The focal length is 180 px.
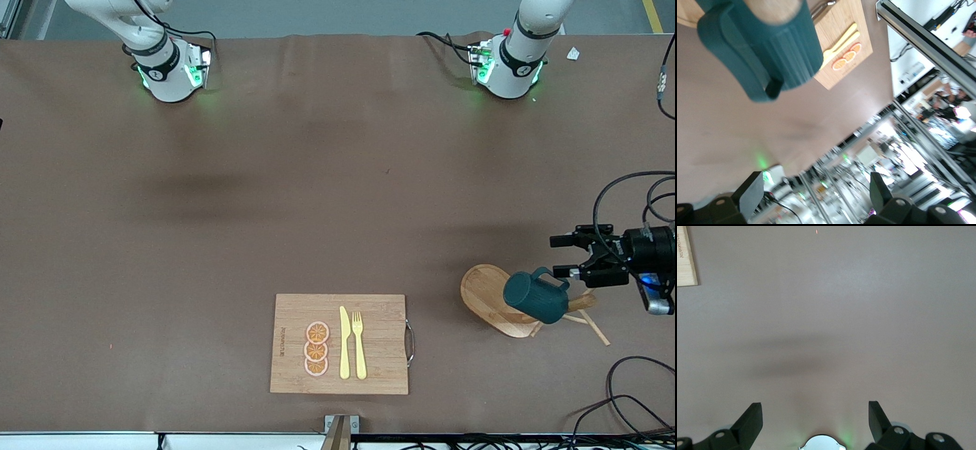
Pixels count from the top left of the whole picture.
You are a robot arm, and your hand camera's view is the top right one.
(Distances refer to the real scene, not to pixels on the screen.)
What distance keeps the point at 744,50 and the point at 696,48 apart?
0.261 meters

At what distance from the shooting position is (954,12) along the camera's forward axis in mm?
907

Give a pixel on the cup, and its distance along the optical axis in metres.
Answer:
(761, 46), 0.172 metres

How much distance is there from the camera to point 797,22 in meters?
0.166

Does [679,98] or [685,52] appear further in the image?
[679,98]

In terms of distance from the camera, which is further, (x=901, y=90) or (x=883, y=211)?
(x=901, y=90)

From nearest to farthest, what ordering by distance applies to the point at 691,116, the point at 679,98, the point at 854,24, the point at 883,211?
the point at 883,211, the point at 679,98, the point at 691,116, the point at 854,24

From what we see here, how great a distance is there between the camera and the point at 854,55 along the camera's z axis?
662 mm

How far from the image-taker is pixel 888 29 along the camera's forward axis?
70.3 cm

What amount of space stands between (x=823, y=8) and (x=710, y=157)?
64.5cm

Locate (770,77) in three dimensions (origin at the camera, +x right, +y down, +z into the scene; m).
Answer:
(-0.064, -0.041, 0.202)

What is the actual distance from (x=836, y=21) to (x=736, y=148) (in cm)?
61.1

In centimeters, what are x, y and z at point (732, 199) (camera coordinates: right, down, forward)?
(-6.0, 5.3, 11.3)

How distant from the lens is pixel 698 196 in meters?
0.868

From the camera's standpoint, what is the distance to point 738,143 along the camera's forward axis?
2.350ft

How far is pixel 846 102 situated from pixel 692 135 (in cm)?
72.9

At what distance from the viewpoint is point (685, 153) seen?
57.5 centimetres

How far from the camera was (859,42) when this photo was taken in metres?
0.627
